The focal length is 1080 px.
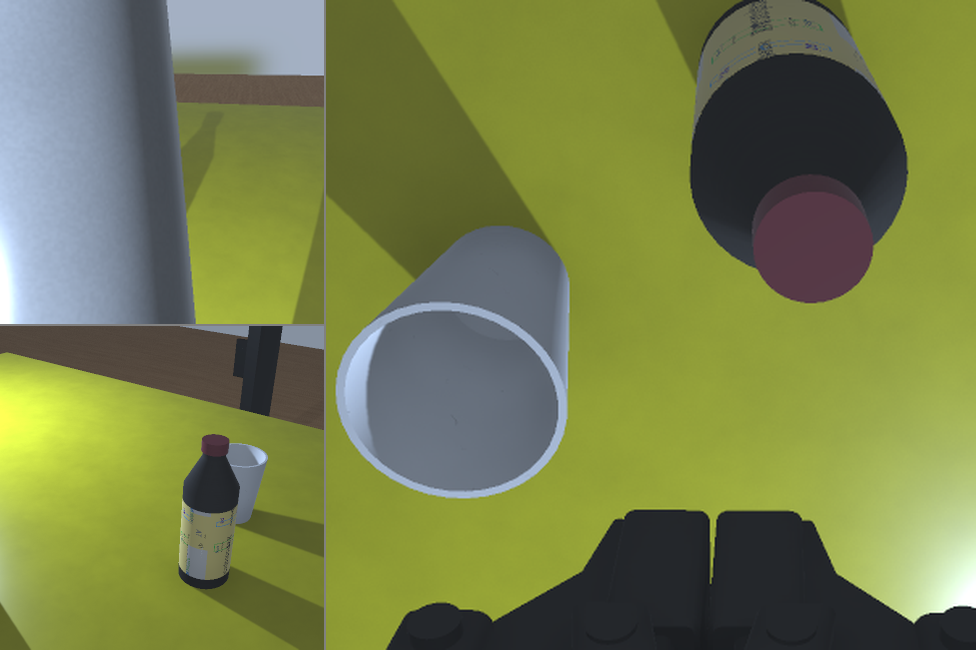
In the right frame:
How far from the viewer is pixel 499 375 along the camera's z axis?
466 millimetres

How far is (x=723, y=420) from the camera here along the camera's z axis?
50.5 centimetres

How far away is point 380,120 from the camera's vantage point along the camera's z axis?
17.76 inches

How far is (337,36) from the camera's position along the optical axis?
1.434 ft

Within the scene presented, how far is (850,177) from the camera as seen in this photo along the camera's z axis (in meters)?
0.282

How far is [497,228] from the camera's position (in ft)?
1.522

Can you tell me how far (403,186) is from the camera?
0.463 m
